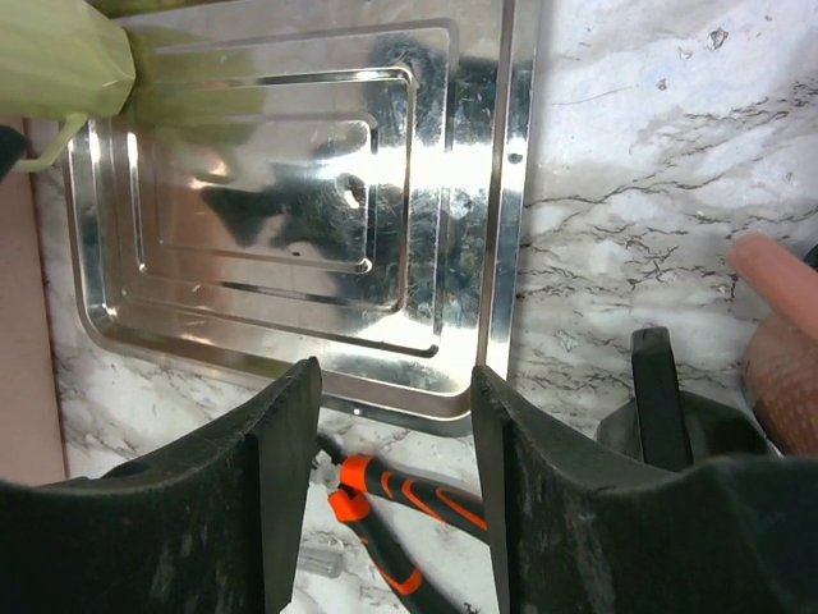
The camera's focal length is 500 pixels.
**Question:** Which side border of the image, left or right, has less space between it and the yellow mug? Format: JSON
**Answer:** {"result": "left"}

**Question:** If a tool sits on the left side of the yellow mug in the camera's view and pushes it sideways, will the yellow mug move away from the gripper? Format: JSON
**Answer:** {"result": "no"}

